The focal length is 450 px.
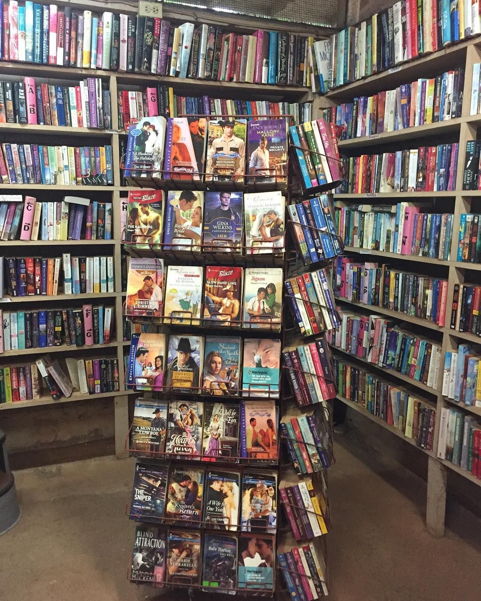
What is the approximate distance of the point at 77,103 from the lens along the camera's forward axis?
250cm

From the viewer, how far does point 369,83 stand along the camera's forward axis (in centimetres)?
255

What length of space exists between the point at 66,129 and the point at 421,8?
1.88 meters

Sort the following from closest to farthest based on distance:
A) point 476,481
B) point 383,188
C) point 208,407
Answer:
1. point 208,407
2. point 476,481
3. point 383,188

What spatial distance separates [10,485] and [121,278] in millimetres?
1235

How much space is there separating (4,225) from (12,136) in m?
0.59

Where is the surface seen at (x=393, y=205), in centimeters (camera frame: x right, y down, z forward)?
(89, -56, 265)

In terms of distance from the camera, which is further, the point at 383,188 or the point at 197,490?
the point at 383,188

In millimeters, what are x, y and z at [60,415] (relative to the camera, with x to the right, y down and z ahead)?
(-1161, 741, 2938)

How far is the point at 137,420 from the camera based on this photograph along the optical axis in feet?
5.43

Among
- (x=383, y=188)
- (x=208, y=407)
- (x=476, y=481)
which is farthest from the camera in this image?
(x=383, y=188)

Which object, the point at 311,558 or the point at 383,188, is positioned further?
the point at 383,188

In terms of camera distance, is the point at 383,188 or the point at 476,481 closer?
the point at 476,481

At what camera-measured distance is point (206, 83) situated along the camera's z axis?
2.68 m

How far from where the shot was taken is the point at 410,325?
259 cm

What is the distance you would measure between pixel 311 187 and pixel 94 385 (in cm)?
185

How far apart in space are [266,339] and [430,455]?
1210 millimetres

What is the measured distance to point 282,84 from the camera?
2.80 meters

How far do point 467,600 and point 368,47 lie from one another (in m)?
2.67

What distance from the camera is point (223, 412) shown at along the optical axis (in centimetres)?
164

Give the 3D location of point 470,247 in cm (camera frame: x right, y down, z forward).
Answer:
(101, -23, 199)

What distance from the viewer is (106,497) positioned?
8.25 ft

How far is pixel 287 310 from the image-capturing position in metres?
1.75
